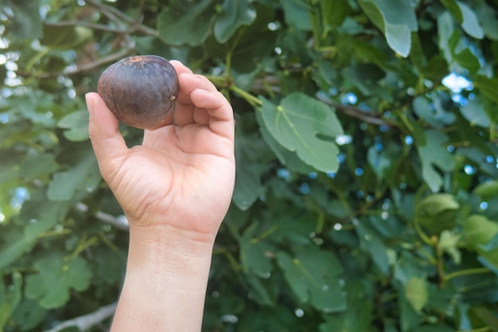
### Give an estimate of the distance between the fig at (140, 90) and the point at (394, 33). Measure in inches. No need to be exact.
7 in

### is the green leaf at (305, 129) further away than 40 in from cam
no

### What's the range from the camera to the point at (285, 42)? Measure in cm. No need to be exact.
70 cm

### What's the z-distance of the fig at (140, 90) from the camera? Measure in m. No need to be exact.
0.53 m

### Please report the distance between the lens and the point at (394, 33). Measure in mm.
562 mm

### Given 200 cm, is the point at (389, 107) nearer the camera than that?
yes

